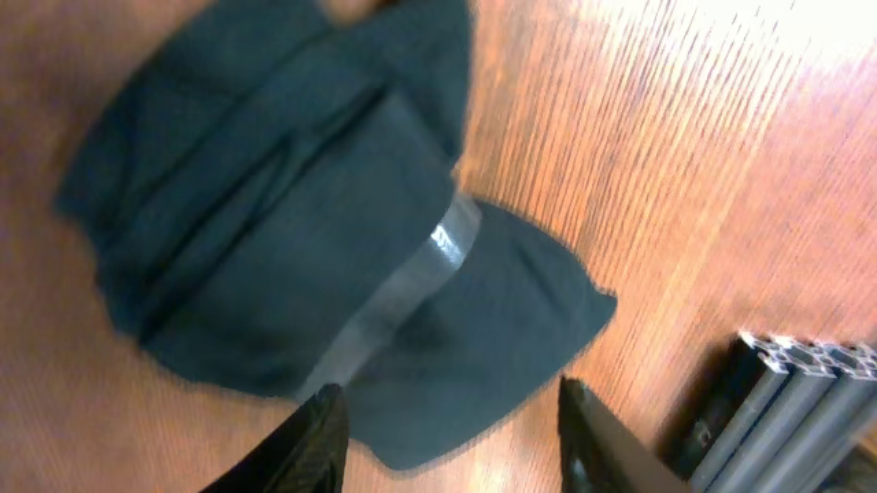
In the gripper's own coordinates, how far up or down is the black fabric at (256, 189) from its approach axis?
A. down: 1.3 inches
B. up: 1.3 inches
B. up: 1.3 inches

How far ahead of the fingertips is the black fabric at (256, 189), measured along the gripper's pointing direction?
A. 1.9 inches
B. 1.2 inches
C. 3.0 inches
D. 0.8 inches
A. 1.9 inches

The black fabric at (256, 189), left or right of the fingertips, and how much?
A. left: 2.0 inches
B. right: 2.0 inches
A. left: 2.0 inches

